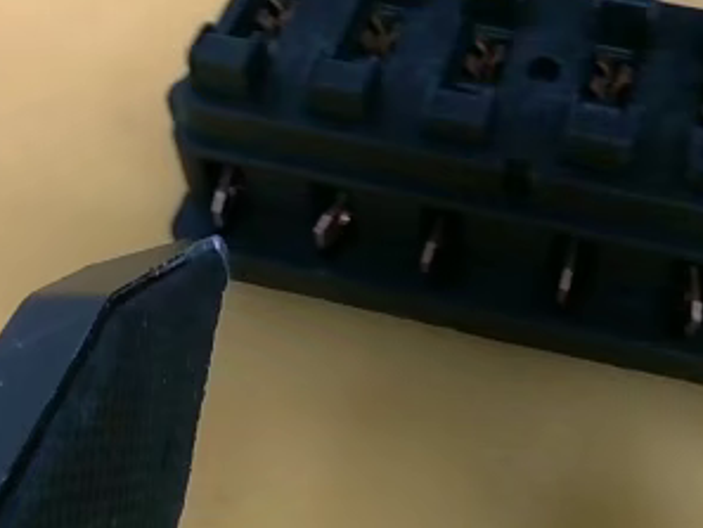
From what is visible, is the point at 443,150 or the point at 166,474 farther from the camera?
the point at 443,150

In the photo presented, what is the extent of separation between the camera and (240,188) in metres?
0.14

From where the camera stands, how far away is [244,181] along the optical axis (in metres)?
0.14

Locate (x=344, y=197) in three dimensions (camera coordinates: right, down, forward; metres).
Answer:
(-0.001, -0.010, 0.130)

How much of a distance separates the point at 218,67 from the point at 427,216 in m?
0.03

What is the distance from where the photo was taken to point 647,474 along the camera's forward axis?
0.12 metres

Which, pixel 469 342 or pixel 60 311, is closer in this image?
pixel 60 311

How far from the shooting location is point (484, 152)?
0.12 meters

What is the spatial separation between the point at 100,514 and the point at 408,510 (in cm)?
5.6

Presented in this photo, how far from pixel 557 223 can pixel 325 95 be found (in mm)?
34

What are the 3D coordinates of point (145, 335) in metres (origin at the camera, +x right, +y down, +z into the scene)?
(-0.017, 0.006, 0.082)

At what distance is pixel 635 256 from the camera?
0.395 feet

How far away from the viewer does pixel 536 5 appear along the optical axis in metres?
0.13

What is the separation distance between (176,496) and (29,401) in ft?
0.09

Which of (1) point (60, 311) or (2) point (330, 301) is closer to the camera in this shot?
(1) point (60, 311)

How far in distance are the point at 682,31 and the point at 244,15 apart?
0.06 m

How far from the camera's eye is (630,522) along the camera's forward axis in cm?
11.9

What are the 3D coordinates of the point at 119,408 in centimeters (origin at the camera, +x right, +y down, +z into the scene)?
(-1.8, 1.1, 7.6)

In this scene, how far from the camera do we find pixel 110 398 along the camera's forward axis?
7.5 cm

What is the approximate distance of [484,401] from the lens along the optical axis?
13.1cm
